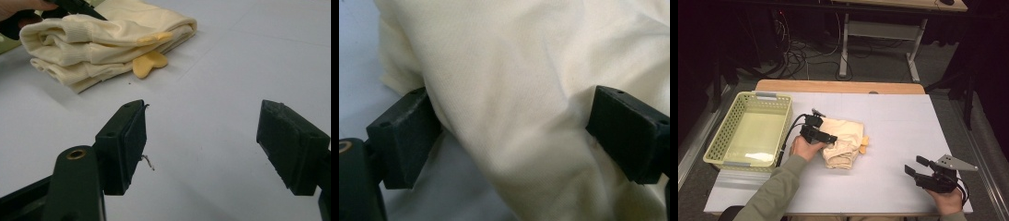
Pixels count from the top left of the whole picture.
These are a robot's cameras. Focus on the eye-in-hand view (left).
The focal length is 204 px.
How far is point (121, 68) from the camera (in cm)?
26.1
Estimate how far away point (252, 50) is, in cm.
27.0
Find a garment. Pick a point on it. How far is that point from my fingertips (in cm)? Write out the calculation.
Where the fingertips would meet: at (201, 120), depth ≈ 11.2 cm
Garment: at (109, 33), depth ≈ 24.6 cm
Ahead = object depth - fingertip depth = 24.6 - 11.2 = 13.4 cm
Right of the fingertips ≈ -10.1 cm
Down from the fingertips ≈ -9.8 cm
Distance = sqrt(ahead^2 + right^2 + down^2) = sqrt(13.4^2 + (-10.1)^2 + (-9.8)^2) = 19.4 cm
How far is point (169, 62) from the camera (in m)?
0.275
